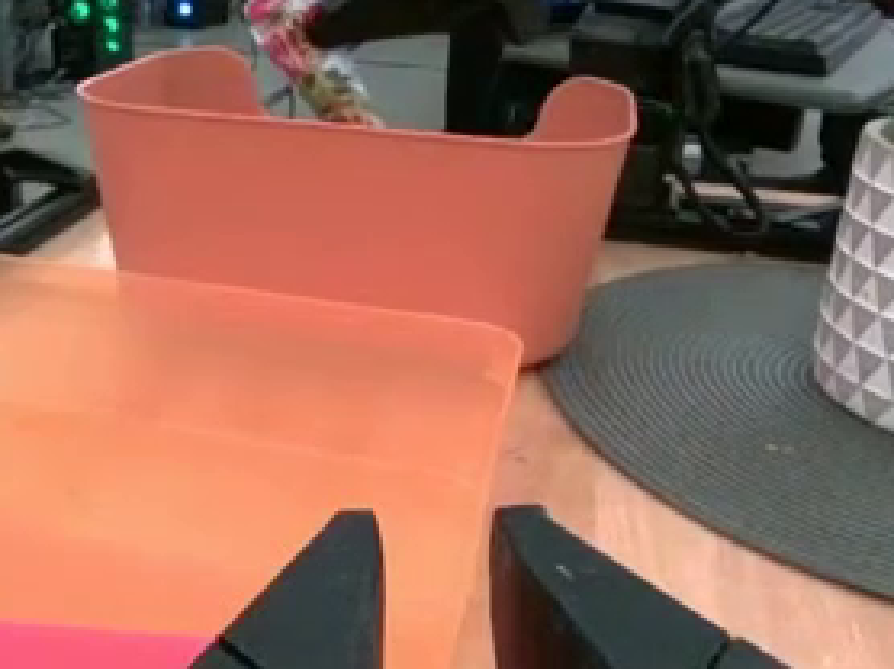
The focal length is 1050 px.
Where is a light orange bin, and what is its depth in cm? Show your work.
Pixel: (410, 220)
Edges: (89, 111), (602, 230)
Apparent size = √((602 − 89)² + (230 − 111)²) = 527 px
Real size ≈ 24.9 cm
Distance from the camera = focal length × real size / apparent size = 1050 × 24.9 / 527 = 49.6 cm
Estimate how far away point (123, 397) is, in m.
0.462
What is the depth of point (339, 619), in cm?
7.9
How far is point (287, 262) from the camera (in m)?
0.505
